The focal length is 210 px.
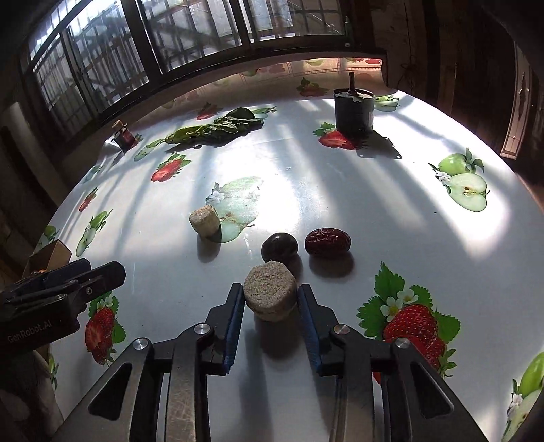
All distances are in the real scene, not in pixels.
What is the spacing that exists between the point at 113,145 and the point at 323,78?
26.23 inches

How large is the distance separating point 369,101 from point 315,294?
9.84 inches

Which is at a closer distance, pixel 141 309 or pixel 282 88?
pixel 141 309

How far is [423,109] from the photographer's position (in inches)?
9.29

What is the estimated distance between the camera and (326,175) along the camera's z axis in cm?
20.5

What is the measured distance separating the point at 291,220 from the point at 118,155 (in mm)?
611

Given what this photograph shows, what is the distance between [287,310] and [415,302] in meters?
0.089

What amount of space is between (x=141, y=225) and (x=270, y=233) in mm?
164

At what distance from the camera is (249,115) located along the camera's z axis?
0.334 metres

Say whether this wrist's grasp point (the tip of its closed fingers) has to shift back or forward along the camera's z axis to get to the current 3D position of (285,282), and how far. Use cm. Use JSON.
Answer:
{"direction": "back", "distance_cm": 1.8}

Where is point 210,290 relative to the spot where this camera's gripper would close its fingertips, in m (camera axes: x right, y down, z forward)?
(-0.046, 0.006, 0.022)

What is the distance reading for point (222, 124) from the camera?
304 mm

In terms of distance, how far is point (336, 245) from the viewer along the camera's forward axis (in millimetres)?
133

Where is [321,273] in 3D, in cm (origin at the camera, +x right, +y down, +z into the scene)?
(3.7, 2.7, 14.1)

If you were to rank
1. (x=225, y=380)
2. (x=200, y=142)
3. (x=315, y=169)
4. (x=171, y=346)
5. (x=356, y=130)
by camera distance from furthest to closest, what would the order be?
(x=200, y=142) → (x=356, y=130) → (x=315, y=169) → (x=225, y=380) → (x=171, y=346)

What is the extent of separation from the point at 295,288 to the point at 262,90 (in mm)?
500

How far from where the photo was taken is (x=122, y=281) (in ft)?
0.397

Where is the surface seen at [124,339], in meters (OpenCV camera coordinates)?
(-0.127, 0.092, 0.133)

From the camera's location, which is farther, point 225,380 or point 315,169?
point 315,169

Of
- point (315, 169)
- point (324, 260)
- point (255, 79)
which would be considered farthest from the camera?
point (255, 79)

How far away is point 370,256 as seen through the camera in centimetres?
14.0

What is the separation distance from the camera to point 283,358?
11.1 centimetres

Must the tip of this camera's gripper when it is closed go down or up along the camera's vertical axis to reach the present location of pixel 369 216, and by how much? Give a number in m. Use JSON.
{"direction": "up", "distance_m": 0.052}

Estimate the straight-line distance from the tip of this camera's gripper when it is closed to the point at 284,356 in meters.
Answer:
0.042

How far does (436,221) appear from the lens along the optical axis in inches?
5.59

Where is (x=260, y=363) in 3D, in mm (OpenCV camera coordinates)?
(-5, 80, 112)

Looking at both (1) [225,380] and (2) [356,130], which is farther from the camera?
(2) [356,130]
